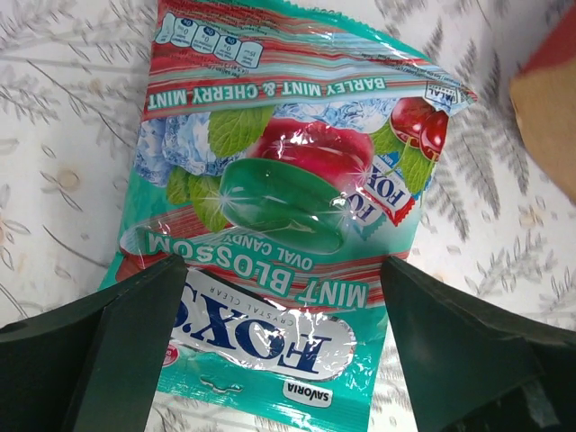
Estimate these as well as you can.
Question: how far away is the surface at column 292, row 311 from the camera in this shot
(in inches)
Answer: 5.6 inches.

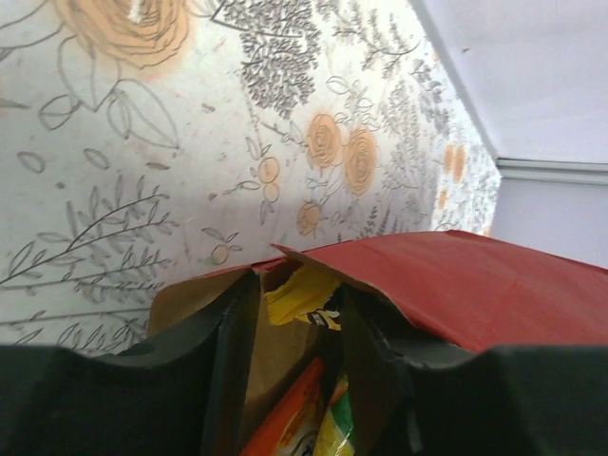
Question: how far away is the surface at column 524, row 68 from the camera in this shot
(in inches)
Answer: 14.0 inches.

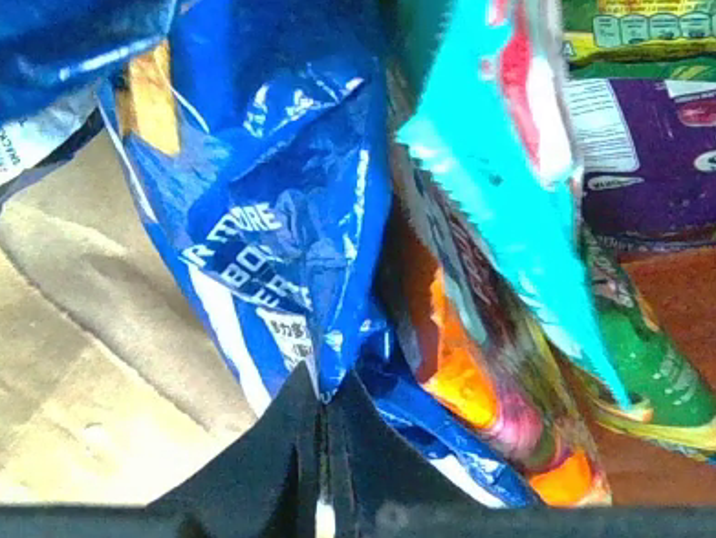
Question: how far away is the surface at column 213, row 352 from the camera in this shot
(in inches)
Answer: 8.5 inches.

